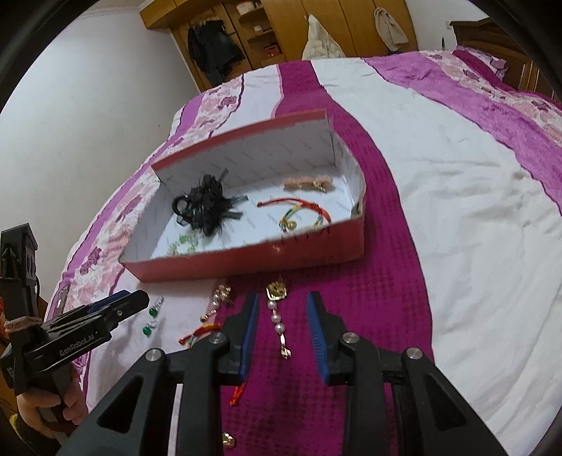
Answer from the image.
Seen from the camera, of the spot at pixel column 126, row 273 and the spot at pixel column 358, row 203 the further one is the spot at pixel column 126, row 273.
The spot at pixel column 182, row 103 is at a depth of 212.4 cm.
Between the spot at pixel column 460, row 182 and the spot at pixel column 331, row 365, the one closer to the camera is the spot at pixel column 331, row 365.
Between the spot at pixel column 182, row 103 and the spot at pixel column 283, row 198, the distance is 286.5 cm.
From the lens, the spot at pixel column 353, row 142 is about 29.7 cm away.
